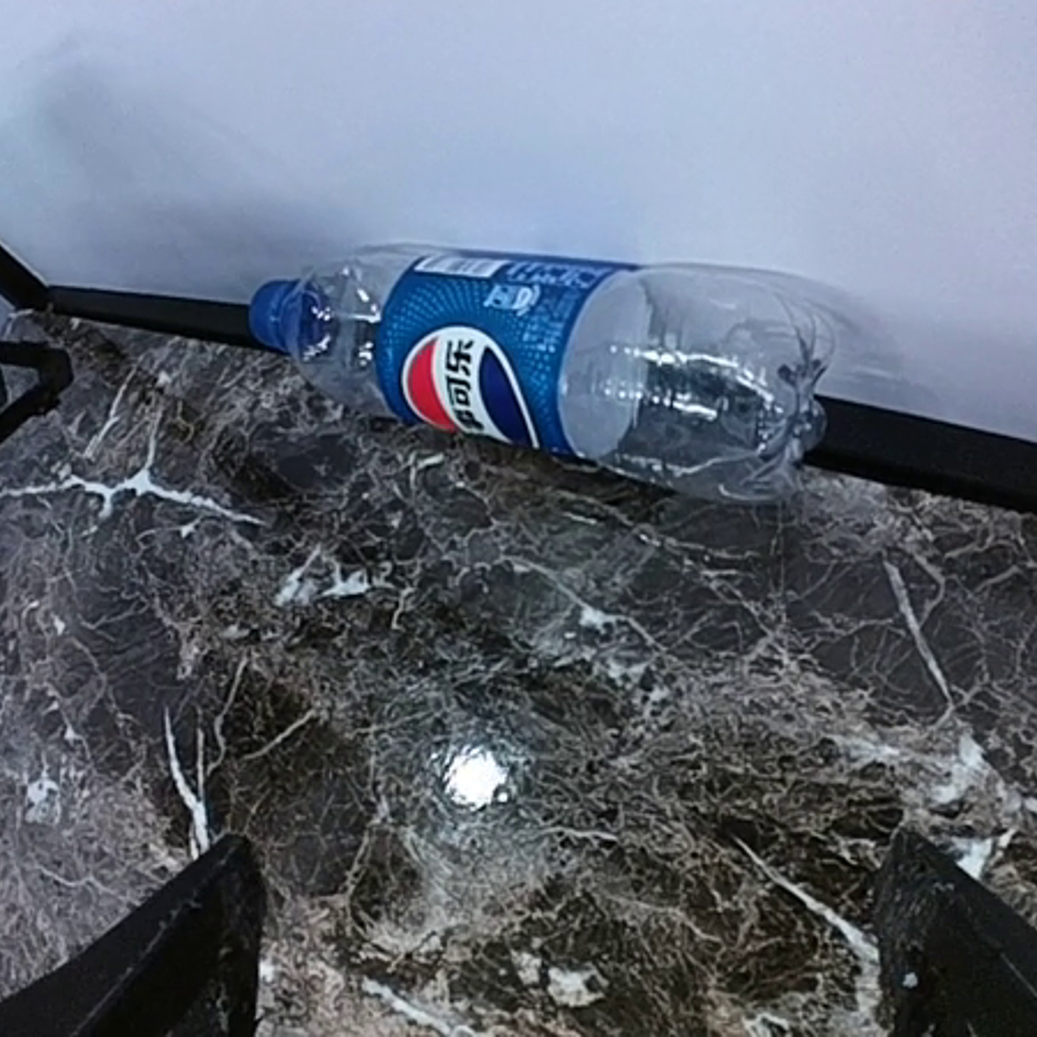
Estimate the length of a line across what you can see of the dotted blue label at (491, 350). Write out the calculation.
True span: about 5.8 cm
Opposite edges: (474, 433), (512, 257)
Span in pixels = sqrt((512 - 474)^2 + (433 - 257)^2) = 180 px
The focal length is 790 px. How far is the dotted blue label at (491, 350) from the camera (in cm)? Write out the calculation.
Depth = focal length * true span / span in pixels = 790 * 5.8 / 180 = 25.5 cm
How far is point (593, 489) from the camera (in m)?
0.262
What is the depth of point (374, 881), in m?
0.221
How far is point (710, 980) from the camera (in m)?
0.177
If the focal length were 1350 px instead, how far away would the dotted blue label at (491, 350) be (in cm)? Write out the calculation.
Depth = focal length * true span / span in pixels = 1350 * 5.8 / 180 = 43.5 cm
